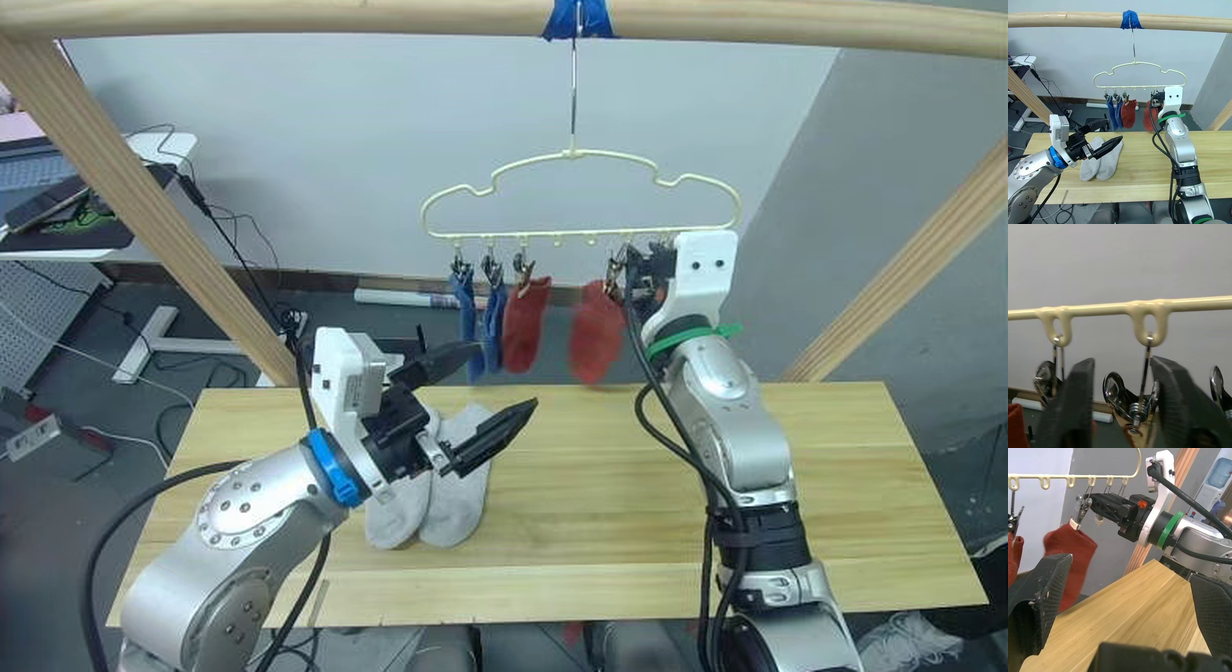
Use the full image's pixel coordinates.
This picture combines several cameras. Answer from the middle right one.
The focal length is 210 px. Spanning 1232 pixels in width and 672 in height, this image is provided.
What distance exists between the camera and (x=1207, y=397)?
0.071 metres

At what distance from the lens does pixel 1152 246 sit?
719mm

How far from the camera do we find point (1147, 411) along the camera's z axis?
96 mm

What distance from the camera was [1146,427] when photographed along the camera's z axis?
0.329 ft

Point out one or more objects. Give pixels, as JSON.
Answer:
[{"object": "metal clip", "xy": [1138, 401]}]

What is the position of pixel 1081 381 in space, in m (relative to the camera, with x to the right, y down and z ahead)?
(-0.014, 0.017, 0.076)

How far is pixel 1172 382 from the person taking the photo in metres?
0.079

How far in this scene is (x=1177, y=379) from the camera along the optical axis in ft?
0.258

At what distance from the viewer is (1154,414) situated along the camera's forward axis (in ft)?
0.309

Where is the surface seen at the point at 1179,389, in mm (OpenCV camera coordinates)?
(21, 19, 74)

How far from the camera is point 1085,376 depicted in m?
0.079
